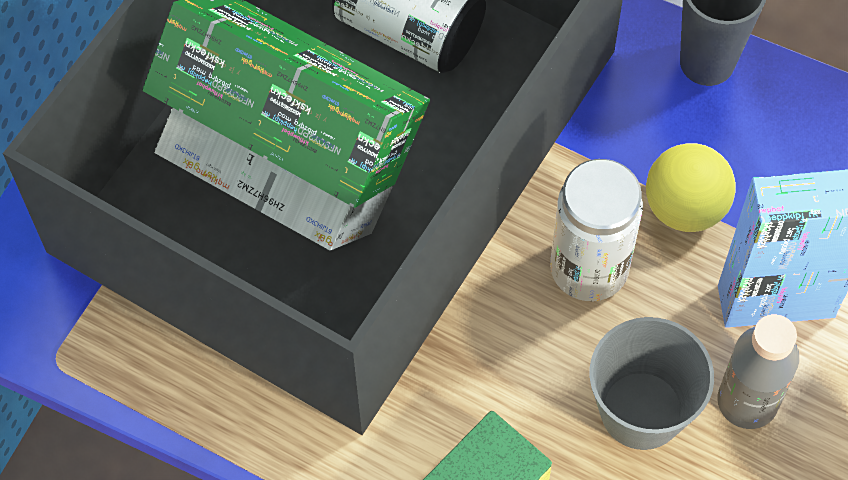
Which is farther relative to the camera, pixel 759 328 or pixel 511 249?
pixel 511 249

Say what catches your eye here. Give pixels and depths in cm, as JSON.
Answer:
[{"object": "cup", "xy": [650, 381], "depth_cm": 147.8}]

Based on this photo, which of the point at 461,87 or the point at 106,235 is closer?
the point at 106,235

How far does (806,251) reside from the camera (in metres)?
1.38

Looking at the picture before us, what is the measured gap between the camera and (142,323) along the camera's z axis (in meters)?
1.51

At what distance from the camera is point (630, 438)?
1.42 metres

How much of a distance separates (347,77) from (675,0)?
76.7 cm

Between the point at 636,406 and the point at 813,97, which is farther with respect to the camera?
the point at 813,97

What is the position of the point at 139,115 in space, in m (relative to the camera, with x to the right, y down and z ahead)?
(-0.231, -0.101, 1.548)

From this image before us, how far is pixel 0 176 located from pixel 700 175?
704 mm

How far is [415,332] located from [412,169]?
16.6cm

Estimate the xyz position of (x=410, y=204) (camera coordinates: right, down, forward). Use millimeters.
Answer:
(-11, -29, 1546)

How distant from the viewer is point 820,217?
1.33 meters

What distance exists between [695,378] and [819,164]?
243 mm

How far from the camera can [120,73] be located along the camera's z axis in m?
1.48

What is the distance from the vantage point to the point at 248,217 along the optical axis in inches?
60.71

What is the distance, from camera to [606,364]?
1442 mm

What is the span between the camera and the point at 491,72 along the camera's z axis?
62.92 inches
